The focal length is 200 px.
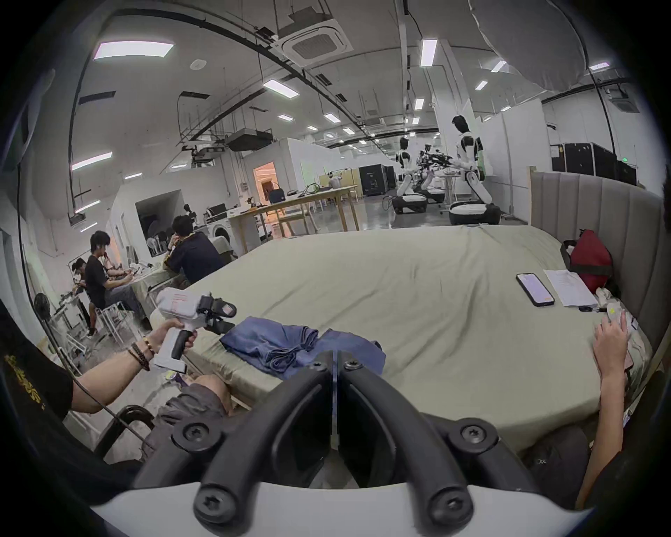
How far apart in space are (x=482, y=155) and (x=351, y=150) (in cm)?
618.3

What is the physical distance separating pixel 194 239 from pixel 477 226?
7.141 feet

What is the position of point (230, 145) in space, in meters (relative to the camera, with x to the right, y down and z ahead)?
(-3.740, -4.378, 5.544)

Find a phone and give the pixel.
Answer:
[535,288]

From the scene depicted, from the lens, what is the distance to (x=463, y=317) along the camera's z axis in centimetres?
39.7

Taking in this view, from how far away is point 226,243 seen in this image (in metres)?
2.16

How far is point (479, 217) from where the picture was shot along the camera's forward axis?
1988 millimetres

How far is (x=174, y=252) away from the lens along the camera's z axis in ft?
4.42

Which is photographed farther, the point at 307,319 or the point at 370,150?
the point at 370,150

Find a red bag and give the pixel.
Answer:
(590, 262)

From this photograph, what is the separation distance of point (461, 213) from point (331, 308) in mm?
2390

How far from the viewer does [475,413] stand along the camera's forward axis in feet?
0.66

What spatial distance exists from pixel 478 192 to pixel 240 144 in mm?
7297

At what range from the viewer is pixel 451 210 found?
2312mm

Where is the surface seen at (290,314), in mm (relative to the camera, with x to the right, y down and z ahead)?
(-133, 136, 563)

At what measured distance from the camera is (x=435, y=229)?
1.07 metres

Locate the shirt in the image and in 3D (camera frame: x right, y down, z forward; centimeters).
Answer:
[290, 343], at (-10.3, 17.0, 41.9)

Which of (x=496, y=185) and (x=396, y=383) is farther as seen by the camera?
(x=496, y=185)

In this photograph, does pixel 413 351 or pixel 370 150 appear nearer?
pixel 413 351

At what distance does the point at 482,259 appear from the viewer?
61.8 cm
